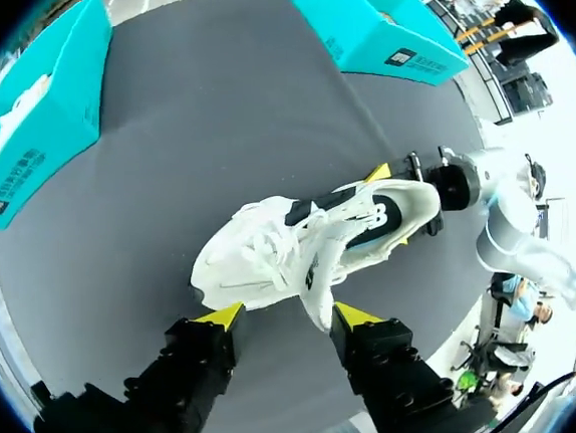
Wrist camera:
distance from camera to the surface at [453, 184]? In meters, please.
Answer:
0.229m.
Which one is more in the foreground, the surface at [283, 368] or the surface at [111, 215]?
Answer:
The surface at [111, 215].
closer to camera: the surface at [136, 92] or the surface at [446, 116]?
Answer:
The surface at [136, 92].
